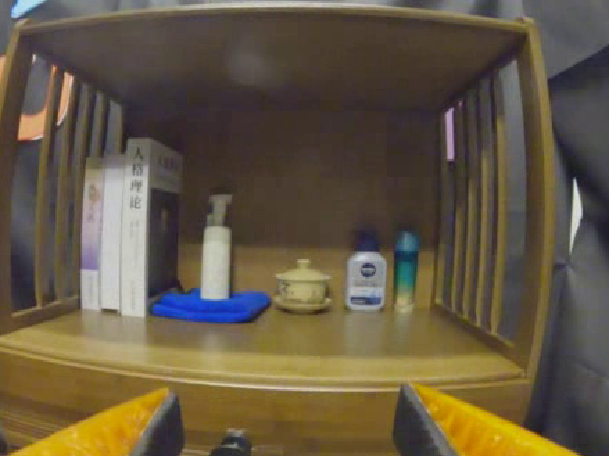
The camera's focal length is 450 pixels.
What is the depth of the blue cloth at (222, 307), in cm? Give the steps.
Actual size: about 15.7 cm
Edges: (151, 307), (267, 307)
Apparent size = 267 - 151 = 116 px
Depth = focal length * actual size / apparent size = 450 * 15.7 / 116 = 60.9 cm
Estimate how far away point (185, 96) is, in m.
0.650
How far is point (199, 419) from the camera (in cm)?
35.0
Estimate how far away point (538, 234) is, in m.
0.356
